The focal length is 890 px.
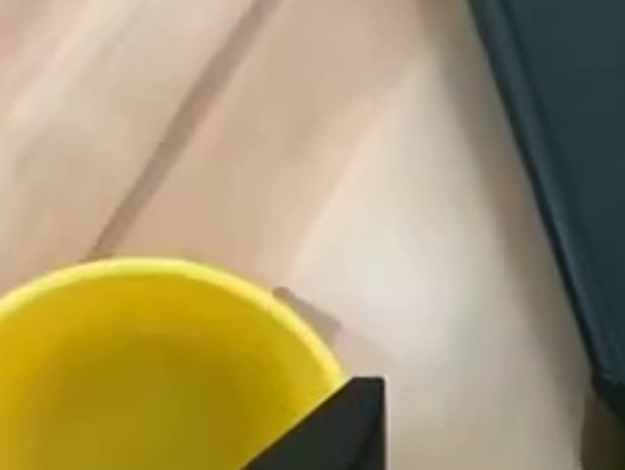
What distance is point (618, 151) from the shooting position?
30.0cm

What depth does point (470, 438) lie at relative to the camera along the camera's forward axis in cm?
28.3

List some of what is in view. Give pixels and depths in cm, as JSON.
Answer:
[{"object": "mug", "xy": [85, 433], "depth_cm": 25.0}]

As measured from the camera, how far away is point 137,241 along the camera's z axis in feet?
0.898

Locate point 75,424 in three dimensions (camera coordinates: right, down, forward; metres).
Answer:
(-0.064, 0.052, 0.248)

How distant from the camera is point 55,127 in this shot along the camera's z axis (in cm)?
27.4

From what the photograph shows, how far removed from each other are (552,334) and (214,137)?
128 millimetres

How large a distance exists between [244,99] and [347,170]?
3.9 centimetres

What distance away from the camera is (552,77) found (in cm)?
29.9

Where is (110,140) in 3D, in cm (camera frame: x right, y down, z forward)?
(-6.0, -2.8, 27.6)

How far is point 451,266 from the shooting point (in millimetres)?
288

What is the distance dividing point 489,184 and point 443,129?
2.4 cm

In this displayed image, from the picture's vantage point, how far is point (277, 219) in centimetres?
28.1

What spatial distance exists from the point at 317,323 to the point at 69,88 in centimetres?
10.3

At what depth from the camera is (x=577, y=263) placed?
280 millimetres
